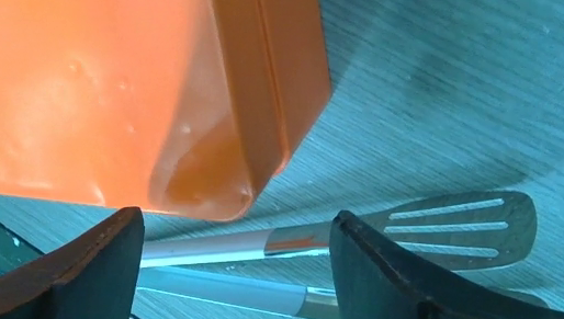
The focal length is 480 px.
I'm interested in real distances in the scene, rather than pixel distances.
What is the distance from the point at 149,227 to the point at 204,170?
167 mm

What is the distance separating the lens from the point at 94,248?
10.2cm

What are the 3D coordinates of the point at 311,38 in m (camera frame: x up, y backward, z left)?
(0.043, -0.172, -0.010)

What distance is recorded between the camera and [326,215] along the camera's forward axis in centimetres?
23.4

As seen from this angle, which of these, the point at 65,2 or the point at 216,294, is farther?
the point at 216,294

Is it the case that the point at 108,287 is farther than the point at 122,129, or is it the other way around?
the point at 122,129

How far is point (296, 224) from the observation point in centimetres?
24.4

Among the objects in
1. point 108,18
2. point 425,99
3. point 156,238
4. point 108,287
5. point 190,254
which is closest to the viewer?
point 108,287

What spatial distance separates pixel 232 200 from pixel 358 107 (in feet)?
0.261

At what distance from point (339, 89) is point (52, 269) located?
0.136 metres

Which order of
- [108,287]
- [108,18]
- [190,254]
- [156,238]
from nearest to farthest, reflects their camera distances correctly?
[108,287] < [108,18] < [190,254] < [156,238]

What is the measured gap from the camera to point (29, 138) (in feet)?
0.548

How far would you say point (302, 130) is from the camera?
0.558ft

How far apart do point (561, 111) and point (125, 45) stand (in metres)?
0.146

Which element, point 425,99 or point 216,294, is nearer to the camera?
point 425,99

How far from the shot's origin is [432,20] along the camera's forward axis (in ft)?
0.557

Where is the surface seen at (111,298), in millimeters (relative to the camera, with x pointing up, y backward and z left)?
(-33, -110, 41)

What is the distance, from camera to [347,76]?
0.630 ft

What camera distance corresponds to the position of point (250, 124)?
0.442 feet

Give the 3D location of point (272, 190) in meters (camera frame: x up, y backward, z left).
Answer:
(-0.015, -0.238, 0.005)

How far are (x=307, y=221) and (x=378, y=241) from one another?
129mm

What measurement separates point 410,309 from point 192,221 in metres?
0.207

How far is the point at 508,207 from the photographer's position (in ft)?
0.595
